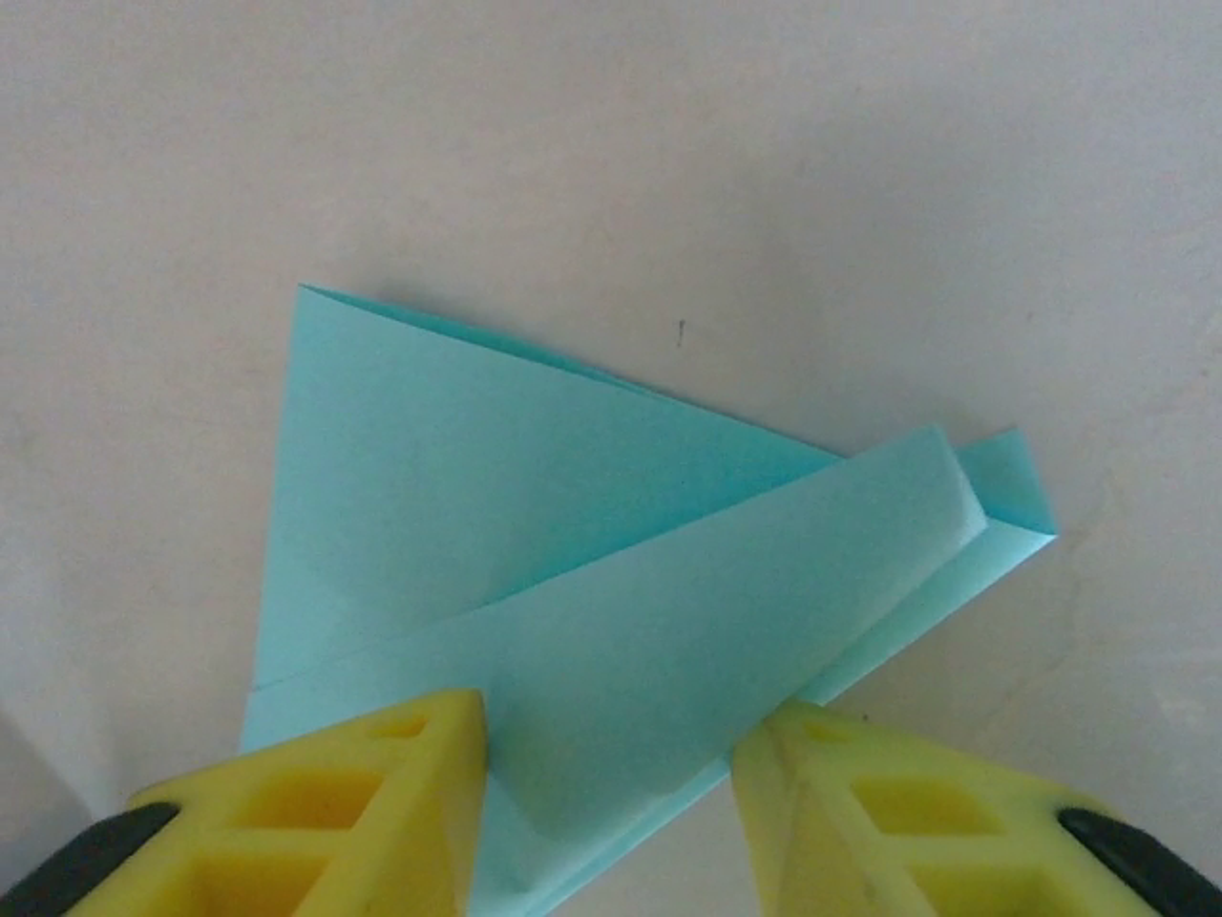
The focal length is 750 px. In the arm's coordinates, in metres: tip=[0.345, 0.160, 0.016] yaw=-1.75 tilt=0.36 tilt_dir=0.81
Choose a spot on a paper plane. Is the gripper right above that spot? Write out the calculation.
Paper plane: at (575, 537)
Going straight down, the gripper lands at: (618, 726)
Offset right in the picture ~ -0.006 m
Offset up in the picture ~ 0.024 m
Picture right, in the arm's axes = (cos(yaw), sin(yaw)) = (cos(-1.75), sin(-1.75)) = (-0.178, -0.984)
Picture up, in the arm's axes = (-sin(yaw), cos(yaw)) = (0.984, -0.178)
Move = offset right * picture right + offset up * picture up = -0.006 * (-0.178, -0.984) + 0.024 * (0.984, -0.178) = (0.025, 0.002) m
Target = tip + move = (0.345, 0.160) + (0.025, 0.002) = (0.370, 0.162) m
Distance to move = sqrt(0.025**2 + 0.002**2) = 0.025 m
Lined up (within 0.02 m)? 0.025 >= 0.02, so no
